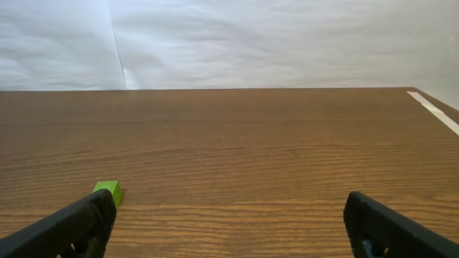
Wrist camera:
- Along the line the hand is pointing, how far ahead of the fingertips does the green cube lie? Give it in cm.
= 13.7
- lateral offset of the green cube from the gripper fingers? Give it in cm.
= 16.6 left
